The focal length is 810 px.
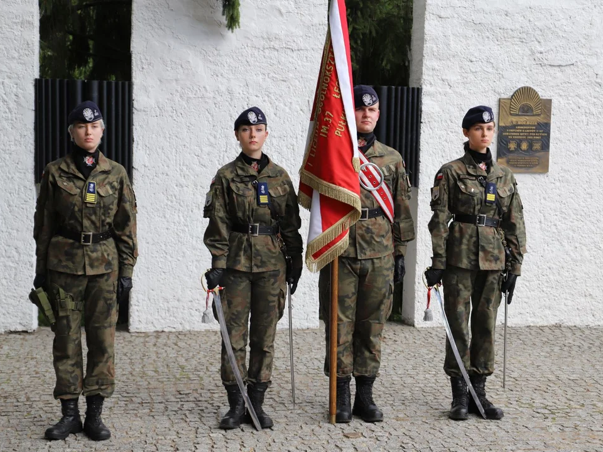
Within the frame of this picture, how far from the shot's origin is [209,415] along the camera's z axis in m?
5.38

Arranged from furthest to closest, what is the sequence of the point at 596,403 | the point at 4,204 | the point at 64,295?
the point at 4,204
the point at 596,403
the point at 64,295

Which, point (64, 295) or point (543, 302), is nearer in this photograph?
point (64, 295)

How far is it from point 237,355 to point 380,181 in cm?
144

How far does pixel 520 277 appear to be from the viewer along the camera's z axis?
8.24 meters

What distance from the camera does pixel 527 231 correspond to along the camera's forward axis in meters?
8.25

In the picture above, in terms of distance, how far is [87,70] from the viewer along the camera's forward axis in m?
9.54

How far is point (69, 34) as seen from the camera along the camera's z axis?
8.80 metres

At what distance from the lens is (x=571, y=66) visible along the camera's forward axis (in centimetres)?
821

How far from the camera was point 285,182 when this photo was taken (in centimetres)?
518

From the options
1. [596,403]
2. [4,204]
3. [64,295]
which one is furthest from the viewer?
[4,204]

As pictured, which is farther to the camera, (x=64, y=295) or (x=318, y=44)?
(x=318, y=44)

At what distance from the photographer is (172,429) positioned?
16.6 ft

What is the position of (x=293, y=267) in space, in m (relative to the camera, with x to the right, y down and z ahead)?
(-0.06, 0.27, 5.29)

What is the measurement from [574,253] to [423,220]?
170cm

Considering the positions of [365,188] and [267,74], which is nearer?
[365,188]

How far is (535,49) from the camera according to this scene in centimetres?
814

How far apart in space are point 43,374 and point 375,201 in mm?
3044

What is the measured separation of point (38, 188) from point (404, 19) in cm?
448

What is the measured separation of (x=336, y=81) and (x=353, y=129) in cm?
32

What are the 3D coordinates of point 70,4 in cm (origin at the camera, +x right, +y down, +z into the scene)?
(-242, -231, 846)

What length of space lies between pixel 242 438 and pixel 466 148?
241 centimetres

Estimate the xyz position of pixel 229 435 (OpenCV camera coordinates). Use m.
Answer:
(-0.44, 1.29, 4.96)
